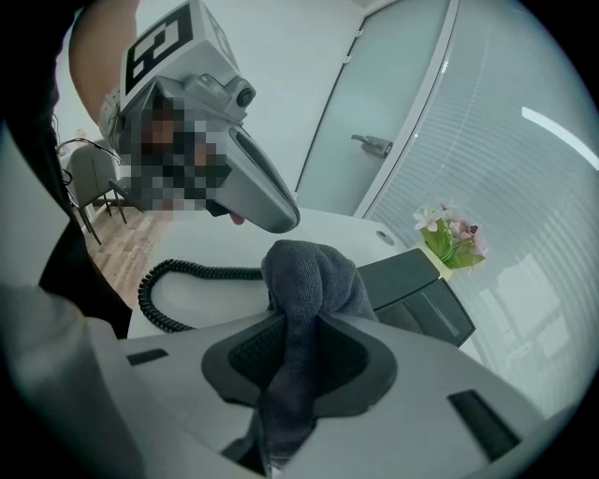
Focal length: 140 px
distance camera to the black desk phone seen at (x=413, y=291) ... 11.2 centimeters
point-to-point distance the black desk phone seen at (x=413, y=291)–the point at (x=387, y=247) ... 27.4 centimeters
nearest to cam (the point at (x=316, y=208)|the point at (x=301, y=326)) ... the point at (x=301, y=326)
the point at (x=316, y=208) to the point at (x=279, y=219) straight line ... 95.9 centimeters
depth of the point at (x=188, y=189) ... 6.5 centimeters
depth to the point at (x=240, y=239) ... 19.9 centimeters
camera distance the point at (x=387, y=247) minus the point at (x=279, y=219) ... 25.2 centimeters
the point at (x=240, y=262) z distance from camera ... 17.1 centimeters
